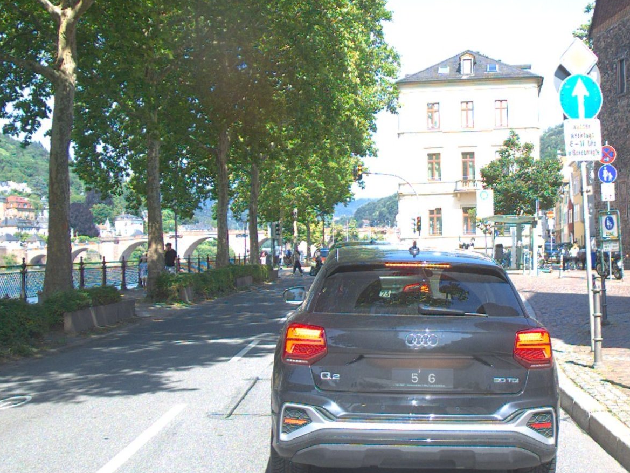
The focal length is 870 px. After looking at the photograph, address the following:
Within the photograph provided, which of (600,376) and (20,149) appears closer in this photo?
(600,376)

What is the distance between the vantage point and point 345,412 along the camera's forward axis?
193 inches

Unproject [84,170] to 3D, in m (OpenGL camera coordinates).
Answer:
(-9.91, 2.72, -38.81)

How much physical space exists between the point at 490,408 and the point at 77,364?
8972mm

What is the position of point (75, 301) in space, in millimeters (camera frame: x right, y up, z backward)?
(-4683, -1221, -17535)

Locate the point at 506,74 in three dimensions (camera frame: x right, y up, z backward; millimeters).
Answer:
(15039, 12117, -67605)

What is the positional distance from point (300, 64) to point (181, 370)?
22677 millimetres

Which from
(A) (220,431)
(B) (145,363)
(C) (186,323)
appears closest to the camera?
(A) (220,431)

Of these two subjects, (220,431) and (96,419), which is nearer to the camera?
(220,431)

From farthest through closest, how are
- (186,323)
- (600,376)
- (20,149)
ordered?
(20,149) > (186,323) > (600,376)

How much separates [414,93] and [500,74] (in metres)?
6.97

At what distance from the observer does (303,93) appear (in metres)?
34.7

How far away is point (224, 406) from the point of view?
8.32 meters

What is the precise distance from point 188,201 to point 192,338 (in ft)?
114

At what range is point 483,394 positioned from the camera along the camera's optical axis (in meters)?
4.83

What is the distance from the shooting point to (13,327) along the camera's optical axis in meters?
14.1

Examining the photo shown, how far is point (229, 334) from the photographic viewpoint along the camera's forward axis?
1597 cm

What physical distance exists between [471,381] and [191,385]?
5317 mm

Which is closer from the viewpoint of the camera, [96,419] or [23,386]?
[96,419]

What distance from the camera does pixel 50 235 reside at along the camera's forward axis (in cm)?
1925

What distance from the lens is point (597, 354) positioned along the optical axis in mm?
10262

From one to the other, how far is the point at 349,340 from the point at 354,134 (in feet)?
127

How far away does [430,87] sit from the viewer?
68.6 meters
